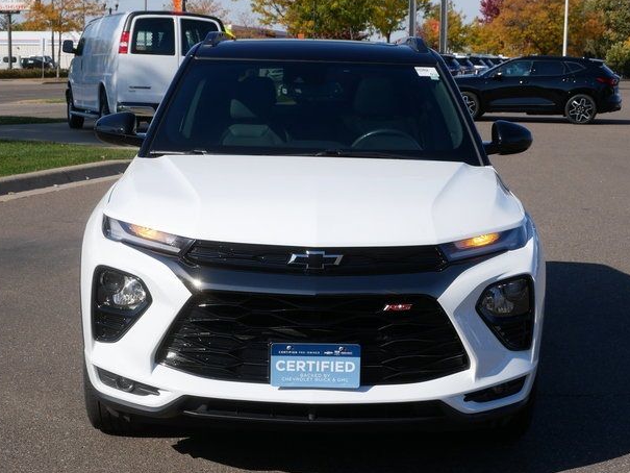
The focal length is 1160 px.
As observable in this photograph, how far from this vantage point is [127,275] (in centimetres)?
431

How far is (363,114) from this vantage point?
586 centimetres

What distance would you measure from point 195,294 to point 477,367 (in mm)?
1060

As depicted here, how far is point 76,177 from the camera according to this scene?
45.4 feet

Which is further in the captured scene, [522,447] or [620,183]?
[620,183]

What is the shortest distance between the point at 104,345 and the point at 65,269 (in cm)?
437

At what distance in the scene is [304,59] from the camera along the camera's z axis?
6043 mm

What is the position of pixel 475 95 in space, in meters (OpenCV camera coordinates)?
(3.98, -3.50, 28.83)

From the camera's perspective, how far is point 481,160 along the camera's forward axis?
5499 millimetres

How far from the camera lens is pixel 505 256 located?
4384mm

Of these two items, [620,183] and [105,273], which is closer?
[105,273]

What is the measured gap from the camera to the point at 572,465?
4.60 m

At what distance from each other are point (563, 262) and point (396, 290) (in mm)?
5186

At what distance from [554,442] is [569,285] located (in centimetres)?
340

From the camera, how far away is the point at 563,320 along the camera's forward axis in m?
7.11

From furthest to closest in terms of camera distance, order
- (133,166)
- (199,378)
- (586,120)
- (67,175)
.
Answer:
1. (586,120)
2. (67,175)
3. (133,166)
4. (199,378)

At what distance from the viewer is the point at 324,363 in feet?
13.5

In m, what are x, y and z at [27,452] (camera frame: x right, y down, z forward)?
(-1.16, 0.87, 4.68)

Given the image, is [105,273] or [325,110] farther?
[325,110]

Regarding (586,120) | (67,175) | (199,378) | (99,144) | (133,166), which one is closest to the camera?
(199,378)

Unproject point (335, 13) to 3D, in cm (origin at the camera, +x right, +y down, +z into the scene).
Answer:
(122, -1309, 6804)

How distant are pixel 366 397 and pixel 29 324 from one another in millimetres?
3351

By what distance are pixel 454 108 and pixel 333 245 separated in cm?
199
